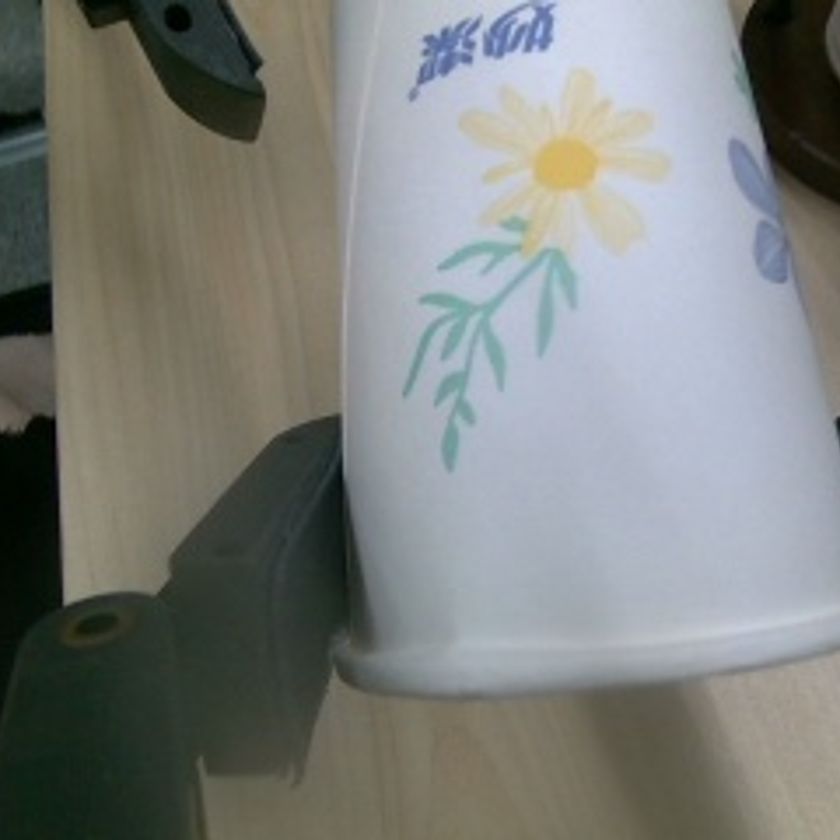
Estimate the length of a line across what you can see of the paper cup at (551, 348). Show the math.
Actual span ≈ 4.2 cm
Opposite edges: (348, 348), (810, 348)
Span in the image = 810 − 348 = 462 px
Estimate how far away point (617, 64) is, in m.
0.064
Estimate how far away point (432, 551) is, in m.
0.063
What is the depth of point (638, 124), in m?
0.064
